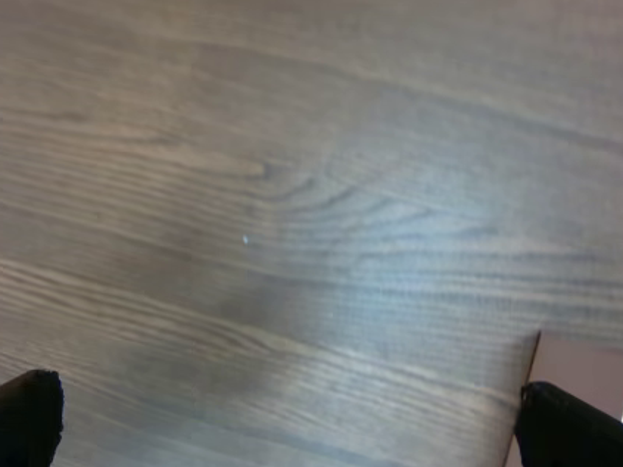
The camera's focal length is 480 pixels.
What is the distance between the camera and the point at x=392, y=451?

0.361 m

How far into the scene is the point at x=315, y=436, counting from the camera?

0.358 m

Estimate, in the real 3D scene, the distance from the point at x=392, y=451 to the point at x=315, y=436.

0.058 m

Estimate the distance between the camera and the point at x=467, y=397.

0.367 m

